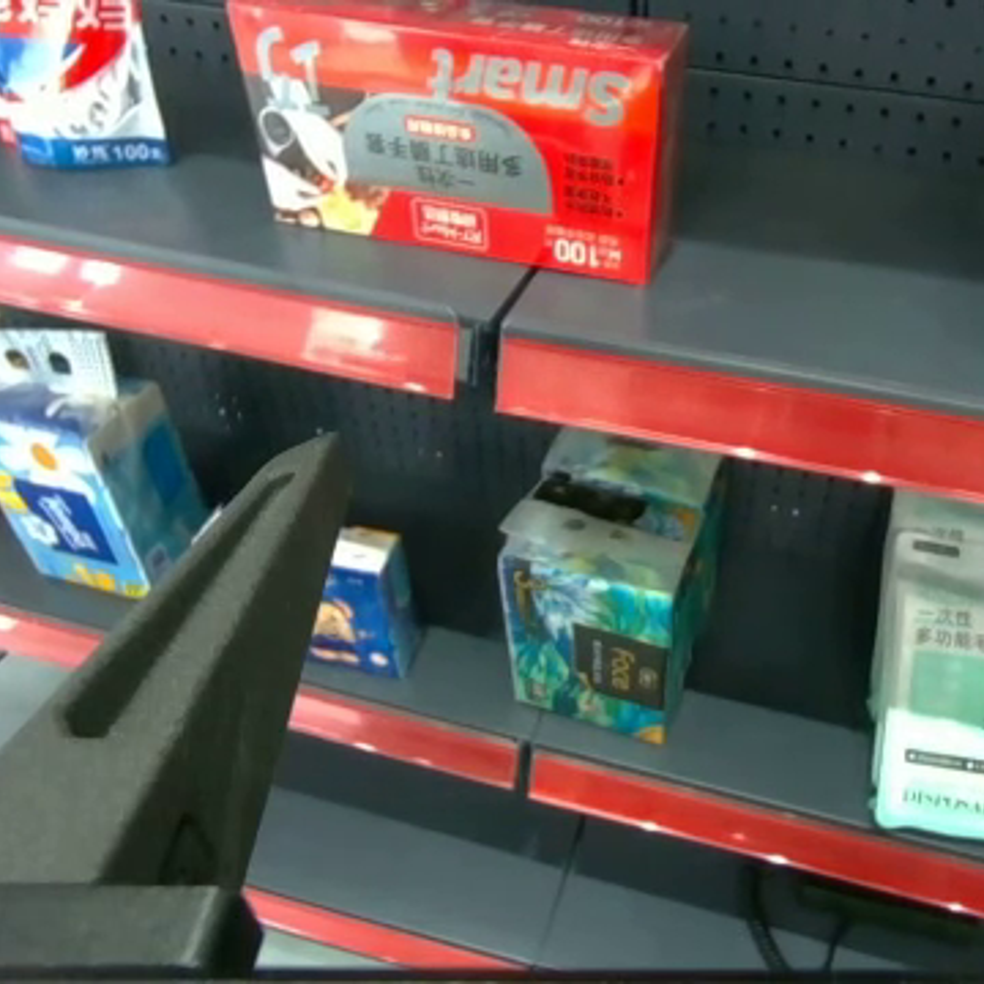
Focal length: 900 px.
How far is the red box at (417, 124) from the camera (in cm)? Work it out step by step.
True span ≈ 22.8 cm
Edge pixels: (252, 105), (673, 155)
Span in the image = √((673 − 252)² + (155 − 105)²) = 424 px
Depth = focal length × true span / span in the image = 900 × 22.8 / 424 = 48.4 cm
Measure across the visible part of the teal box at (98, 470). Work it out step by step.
True span ≈ 15.0 cm
Edge pixels: (11, 520), (170, 430)
Span in the image = √((170 − 11)² + (520 − 430)²) = 183 px
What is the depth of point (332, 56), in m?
0.456
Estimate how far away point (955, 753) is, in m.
0.666
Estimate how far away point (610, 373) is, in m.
0.448
